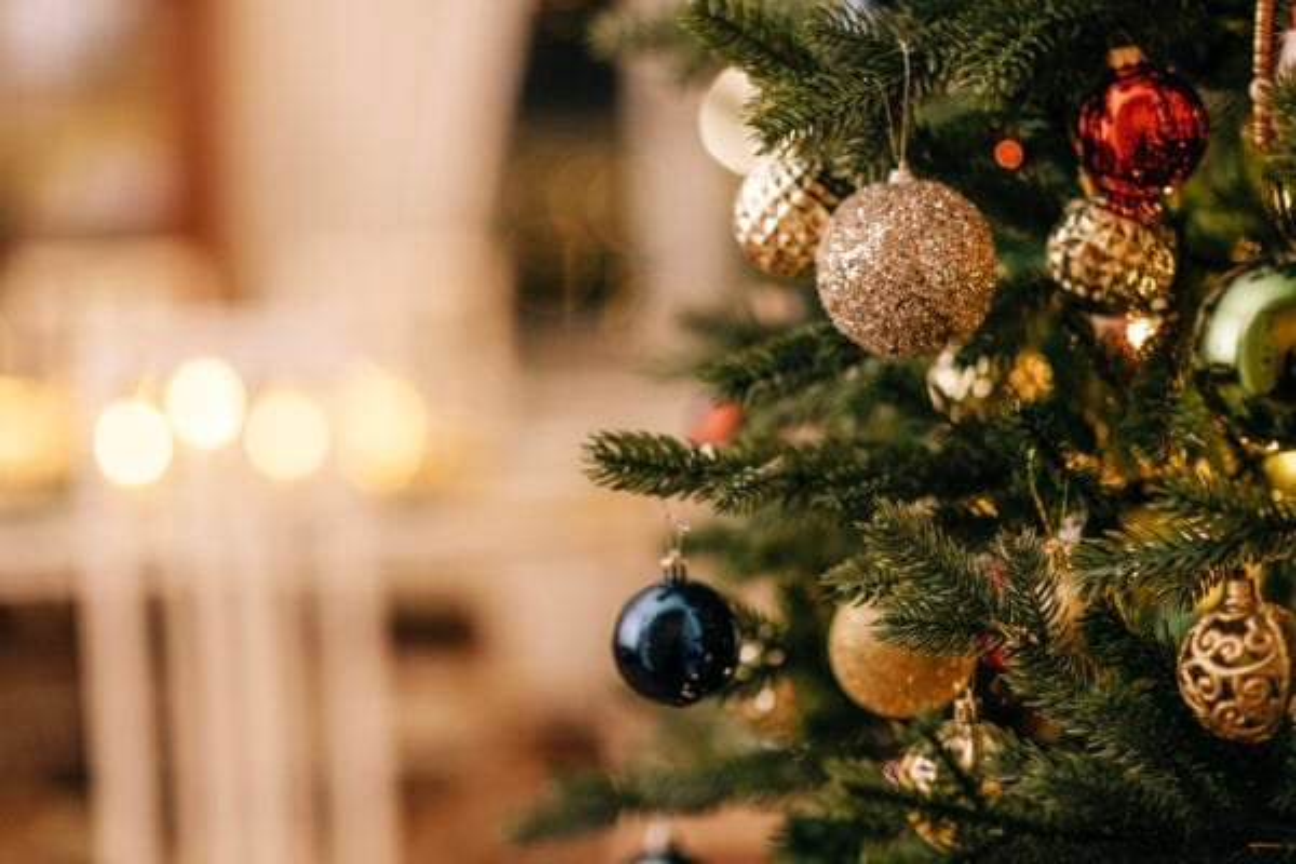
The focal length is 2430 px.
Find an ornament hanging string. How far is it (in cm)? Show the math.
Location: (906, 111)
Edges: (897, 169), (903, 39)
Span in the image = √((903 - 897)² + (169 - 39)²) = 130 px
True span ≈ 5.9 cm
Distance = focal length × true span / span in the image = 2430 × 5.9 / 130 = 110.3 cm
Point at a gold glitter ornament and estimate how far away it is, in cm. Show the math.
Location: (906, 266)
Edges: (873, 353), (938, 184)
Span in the image = √((938 - 873)² + (353 - 184)²) = 181 px
True span ≈ 7.8 cm
Distance = focal length × true span / span in the image = 2430 × 7.8 / 181 = 104.7 cm
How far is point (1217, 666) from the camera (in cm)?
98.7
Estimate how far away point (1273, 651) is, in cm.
98.5
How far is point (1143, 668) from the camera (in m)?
1.04
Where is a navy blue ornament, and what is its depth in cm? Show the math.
Location: (677, 640)
Edges: (675, 705), (679, 558)
Span in the image = √((679 - 675)² + (705 - 558)²) = 147 px
True span ≈ 6.9 cm
Distance = focal length × true span / span in the image = 2430 × 6.9 / 147 = 114.1 cm
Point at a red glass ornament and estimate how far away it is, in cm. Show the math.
Location: (1141, 132)
Edges: (1132, 217), (1141, 52)
Span in the image = √((1141 - 1132)² + (217 - 52)²) = 165 px
True span ≈ 7.2 cm
Distance = focal length × true span / span in the image = 2430 × 7.2 / 165 = 106.0 cm
